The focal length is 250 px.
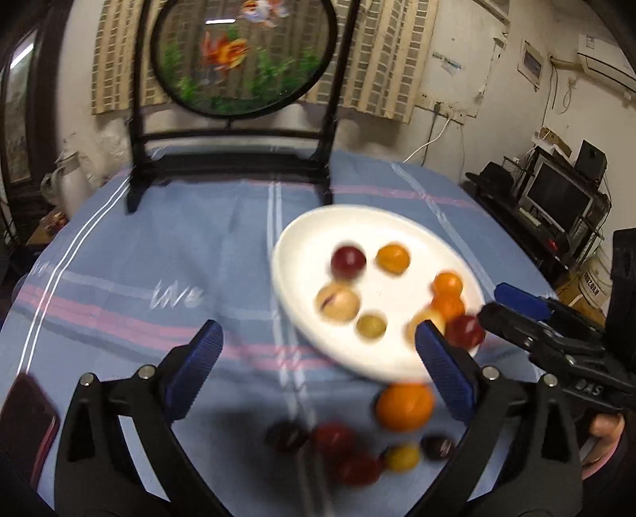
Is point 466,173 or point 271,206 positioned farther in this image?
point 466,173

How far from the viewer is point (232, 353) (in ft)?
0.580

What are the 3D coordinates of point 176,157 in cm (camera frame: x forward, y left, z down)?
(34.9, 24.4, -16.3)

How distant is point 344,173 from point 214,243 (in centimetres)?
32.3

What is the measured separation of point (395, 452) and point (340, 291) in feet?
0.478

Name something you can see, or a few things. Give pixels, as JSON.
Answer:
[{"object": "yellow fruit", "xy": [403, 457]}]

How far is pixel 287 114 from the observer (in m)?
0.908

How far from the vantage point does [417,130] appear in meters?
1.012

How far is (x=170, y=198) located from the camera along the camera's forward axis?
0.339m

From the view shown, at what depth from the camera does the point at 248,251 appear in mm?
281

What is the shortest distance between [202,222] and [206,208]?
36 mm

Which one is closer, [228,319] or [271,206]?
[228,319]

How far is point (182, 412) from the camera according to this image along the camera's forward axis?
0.206 ft

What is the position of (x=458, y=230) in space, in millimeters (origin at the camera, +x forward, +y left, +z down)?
(402, -263, -40)

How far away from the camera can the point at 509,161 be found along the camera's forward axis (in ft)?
3.358

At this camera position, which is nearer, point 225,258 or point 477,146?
point 225,258

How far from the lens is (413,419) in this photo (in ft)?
0.451

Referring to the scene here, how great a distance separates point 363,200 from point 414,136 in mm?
863
